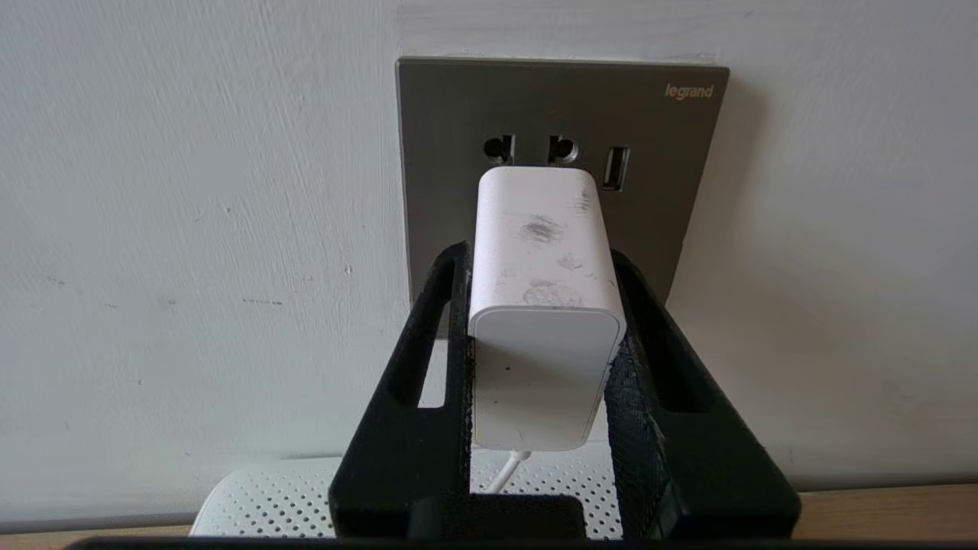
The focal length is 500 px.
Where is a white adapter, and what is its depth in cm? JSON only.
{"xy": [542, 305], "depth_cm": 9.3}
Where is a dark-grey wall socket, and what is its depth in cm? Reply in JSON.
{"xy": [649, 153], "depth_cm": 14.0}
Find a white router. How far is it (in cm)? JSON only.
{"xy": [267, 504], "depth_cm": 19.5}
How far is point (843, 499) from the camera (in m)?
0.252
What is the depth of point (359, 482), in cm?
6.8
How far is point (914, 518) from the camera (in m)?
0.248
